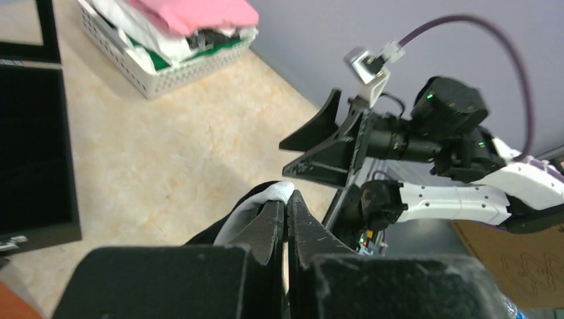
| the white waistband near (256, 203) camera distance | 0.129 meters. |
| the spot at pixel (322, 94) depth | 0.845 meters. |
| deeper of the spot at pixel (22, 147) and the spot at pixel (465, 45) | The spot at pixel (465, 45). |
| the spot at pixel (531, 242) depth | 0.682 meters. |
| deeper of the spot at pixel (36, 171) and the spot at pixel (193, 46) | The spot at pixel (193, 46). |
